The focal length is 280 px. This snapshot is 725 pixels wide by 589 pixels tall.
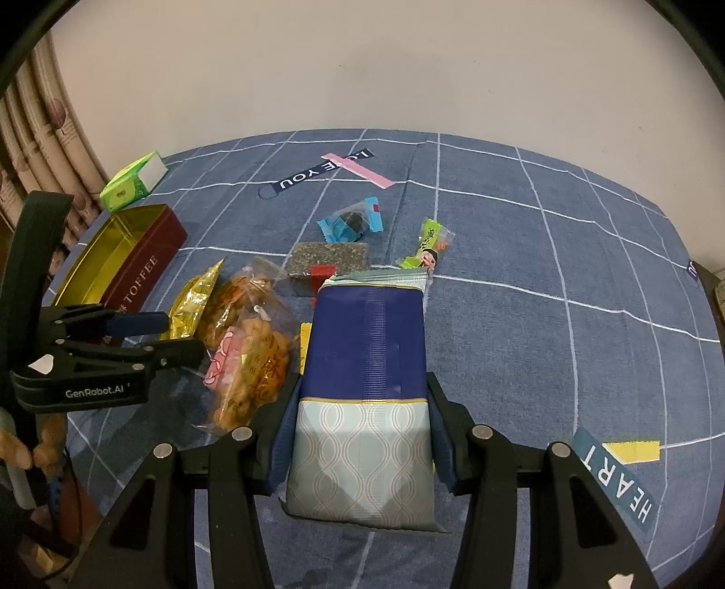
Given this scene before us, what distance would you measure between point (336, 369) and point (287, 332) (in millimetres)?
100

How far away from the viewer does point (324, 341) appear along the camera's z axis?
0.385 feet

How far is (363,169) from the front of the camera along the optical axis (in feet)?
1.03

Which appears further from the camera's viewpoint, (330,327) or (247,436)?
(330,327)

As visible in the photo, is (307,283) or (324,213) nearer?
(307,283)

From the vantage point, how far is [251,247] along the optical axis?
258mm

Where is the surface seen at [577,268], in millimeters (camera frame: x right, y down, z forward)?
(208, -37, 208)

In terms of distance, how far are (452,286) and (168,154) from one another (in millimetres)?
729

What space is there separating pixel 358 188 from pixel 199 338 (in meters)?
0.22

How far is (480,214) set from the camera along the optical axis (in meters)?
0.25

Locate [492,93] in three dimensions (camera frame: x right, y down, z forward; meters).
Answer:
(0.191, -0.313, 0.284)

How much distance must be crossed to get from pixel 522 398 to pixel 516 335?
47 mm

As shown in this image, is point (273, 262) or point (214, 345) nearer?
point (214, 345)

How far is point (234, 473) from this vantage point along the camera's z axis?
59 millimetres

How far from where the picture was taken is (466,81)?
28.4 cm

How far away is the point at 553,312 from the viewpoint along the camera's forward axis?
0.19 metres

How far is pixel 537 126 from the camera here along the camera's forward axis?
296mm

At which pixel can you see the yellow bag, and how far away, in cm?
(193, 304), 18.0 cm
